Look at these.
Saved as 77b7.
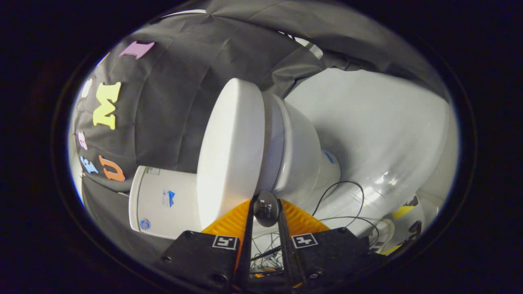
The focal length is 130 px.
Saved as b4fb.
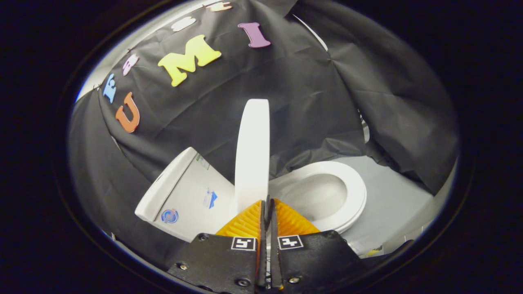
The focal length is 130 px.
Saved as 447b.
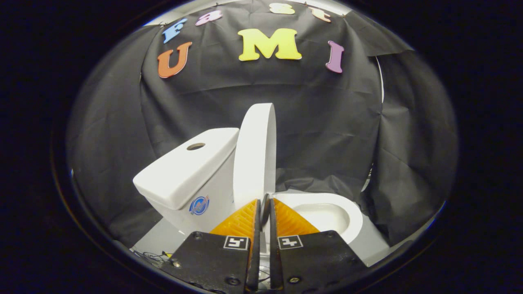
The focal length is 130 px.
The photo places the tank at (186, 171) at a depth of 18.2 centimetres.
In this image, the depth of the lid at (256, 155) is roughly 13.9 centimetres.
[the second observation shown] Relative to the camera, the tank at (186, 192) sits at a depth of 31.7 centimetres.
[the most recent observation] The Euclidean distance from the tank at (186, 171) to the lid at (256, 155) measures 13.0 centimetres.
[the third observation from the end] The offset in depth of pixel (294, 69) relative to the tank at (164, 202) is 40.1 centimetres.
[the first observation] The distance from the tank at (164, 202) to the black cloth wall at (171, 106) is 71.2 centimetres.
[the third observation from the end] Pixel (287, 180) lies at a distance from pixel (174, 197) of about 48.1 centimetres.
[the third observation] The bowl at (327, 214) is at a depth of 44.7 centimetres.
